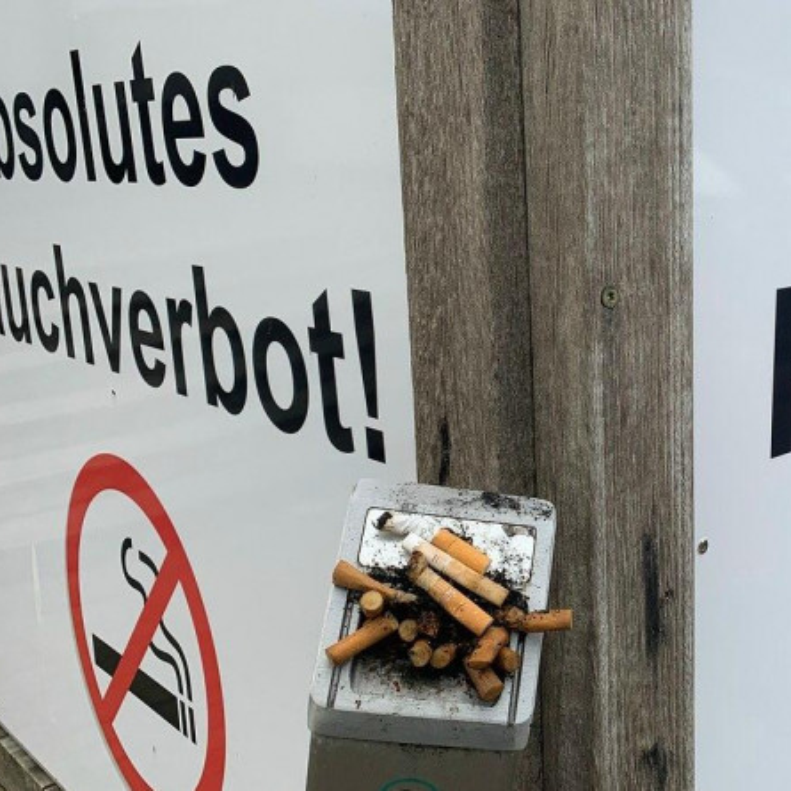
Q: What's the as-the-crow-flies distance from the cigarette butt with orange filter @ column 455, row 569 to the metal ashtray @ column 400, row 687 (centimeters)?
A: That's roughly 4.6 centimeters.
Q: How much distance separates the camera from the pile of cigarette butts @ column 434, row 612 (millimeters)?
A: That's 644 millimeters.
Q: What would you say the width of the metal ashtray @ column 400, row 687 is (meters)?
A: About 0.079 meters across.
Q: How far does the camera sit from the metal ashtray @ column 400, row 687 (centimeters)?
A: The depth is 63.9 centimeters.
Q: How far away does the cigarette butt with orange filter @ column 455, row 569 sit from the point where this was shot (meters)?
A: It's roughly 0.647 meters from the lens.
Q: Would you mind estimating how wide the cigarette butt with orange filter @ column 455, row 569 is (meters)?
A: Close to 0.007 meters.
